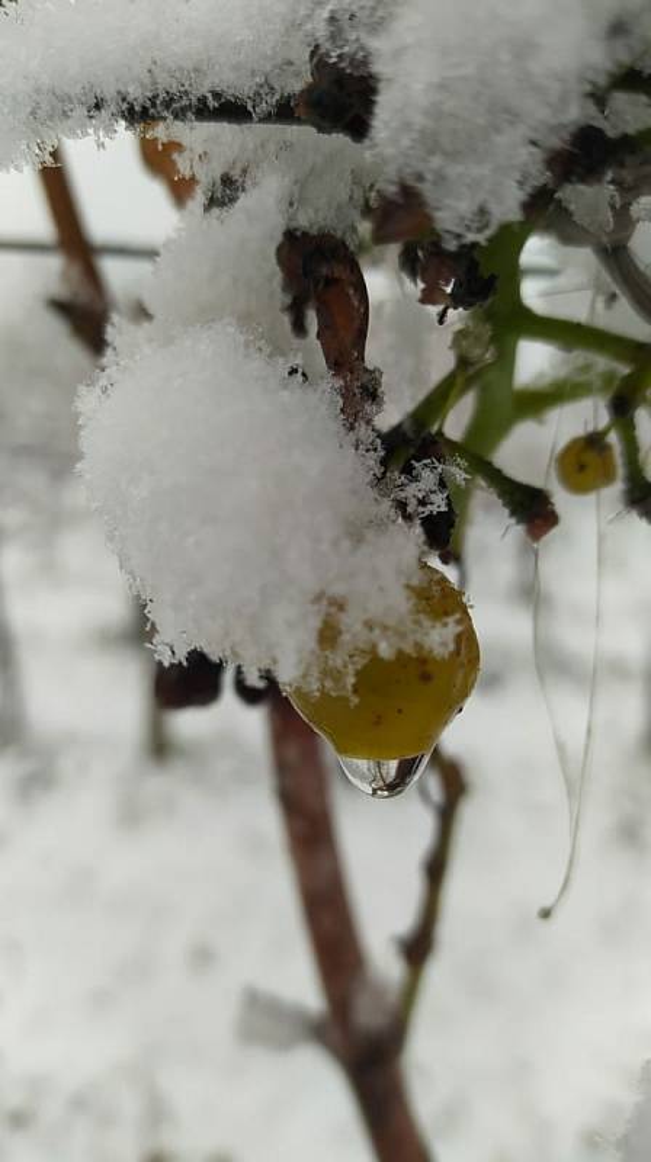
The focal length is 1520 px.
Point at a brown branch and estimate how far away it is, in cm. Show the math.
Pixel: (432, 883)
Edges: (403, 1037), (452, 761)
Span in the image = √((452 − 403)² + (1037 − 761)²) = 280 px
Actual span ≈ 3.9 cm
Depth = focal length × actual span ÷ span in the image = 1520 × 3.9 ÷ 280 = 21.2 cm
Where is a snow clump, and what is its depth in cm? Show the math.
Pixel: (243, 504)
Edges: (115, 359), (385, 652)
Span in the image = √((385 − 115)² + (652 − 359)²) = 398 px
Actual span ≈ 2.6 cm
Depth = focal length × actual span ÷ span in the image = 1520 × 2.6 ÷ 398 = 9.9 cm
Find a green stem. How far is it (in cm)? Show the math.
Pixel: (507, 490)
Edges: (438, 433), (552, 527)
Span in the image = √((552 − 438)² + (527 − 433)²) = 148 px
Actual span ≈ 1.1 cm
Depth = focal length × actual span ÷ span in the image = 1520 × 1.1 ÷ 148 = 11.3 cm
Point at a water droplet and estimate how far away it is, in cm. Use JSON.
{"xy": [384, 773], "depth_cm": 11.1}
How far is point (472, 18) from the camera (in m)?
0.09
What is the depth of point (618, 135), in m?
0.09
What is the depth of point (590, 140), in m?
0.09
